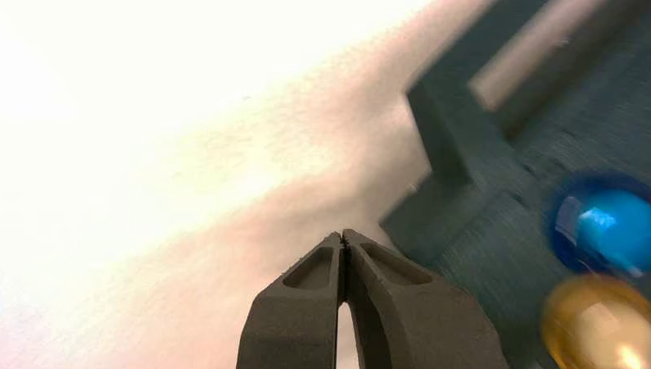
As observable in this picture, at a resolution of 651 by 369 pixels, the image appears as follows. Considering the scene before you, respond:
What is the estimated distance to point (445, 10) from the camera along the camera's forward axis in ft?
0.67

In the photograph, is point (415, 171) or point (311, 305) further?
point (415, 171)

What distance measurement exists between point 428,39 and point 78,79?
0.687 feet

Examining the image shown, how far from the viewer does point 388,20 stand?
8.06 inches

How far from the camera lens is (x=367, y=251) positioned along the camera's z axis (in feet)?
0.38

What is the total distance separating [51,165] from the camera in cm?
21.0

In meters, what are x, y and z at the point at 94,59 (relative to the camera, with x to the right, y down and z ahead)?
(-0.139, -0.075, 0.209)

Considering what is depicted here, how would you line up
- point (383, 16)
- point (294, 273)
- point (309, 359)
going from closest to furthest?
1. point (309, 359)
2. point (294, 273)
3. point (383, 16)

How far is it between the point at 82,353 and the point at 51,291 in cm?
4.2

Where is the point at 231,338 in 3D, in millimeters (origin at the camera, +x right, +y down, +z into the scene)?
(-56, 91, 208)

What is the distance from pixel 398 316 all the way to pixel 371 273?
0.02 metres

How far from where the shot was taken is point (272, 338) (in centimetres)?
7.0

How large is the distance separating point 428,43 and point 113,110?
0.19 m

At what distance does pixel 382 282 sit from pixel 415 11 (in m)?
0.17

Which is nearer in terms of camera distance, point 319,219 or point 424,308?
point 424,308

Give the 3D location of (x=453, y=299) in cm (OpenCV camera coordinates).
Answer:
(2.9, 2.6, 8.1)

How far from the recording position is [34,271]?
0.21 metres

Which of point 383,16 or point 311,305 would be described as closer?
point 311,305

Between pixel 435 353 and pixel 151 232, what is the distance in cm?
18.8

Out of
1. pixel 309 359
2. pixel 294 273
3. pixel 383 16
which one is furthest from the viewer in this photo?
pixel 383 16

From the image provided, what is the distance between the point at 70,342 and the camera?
0.21 meters

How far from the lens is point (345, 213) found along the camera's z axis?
0.21 m

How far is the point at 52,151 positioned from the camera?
8.25 inches
